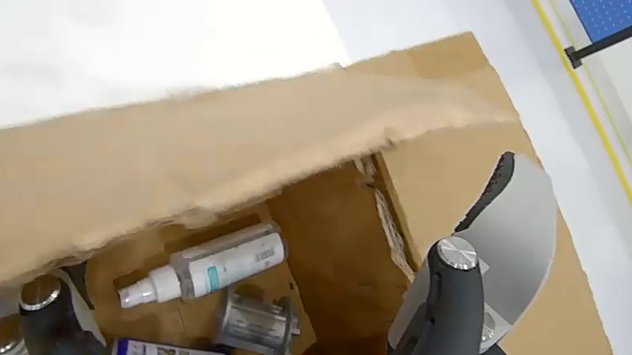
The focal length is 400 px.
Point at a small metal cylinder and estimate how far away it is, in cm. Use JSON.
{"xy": [257, 326], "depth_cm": 32.4}
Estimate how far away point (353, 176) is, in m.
0.267
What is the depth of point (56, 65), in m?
0.334
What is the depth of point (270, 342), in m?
0.325
